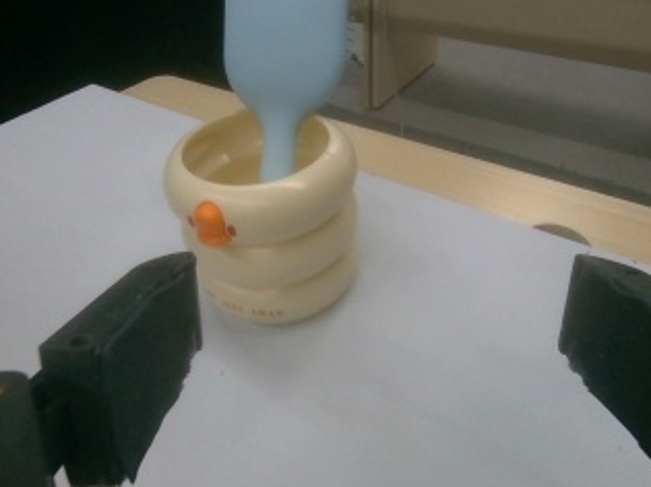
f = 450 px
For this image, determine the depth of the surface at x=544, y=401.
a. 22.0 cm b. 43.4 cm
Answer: a
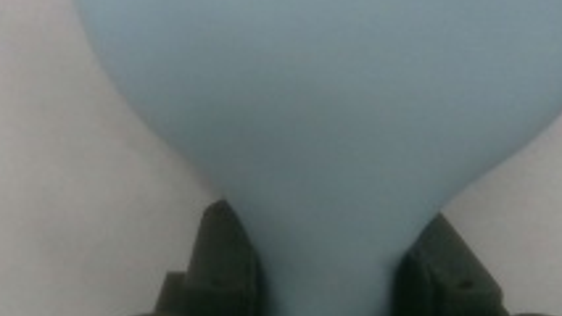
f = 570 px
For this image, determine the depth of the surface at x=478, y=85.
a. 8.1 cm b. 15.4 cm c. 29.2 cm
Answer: a
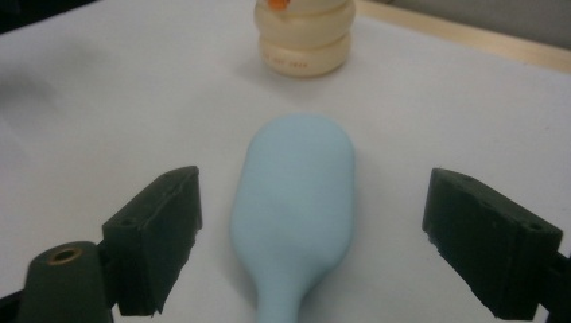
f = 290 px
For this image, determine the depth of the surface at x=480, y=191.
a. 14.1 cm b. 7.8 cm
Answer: b
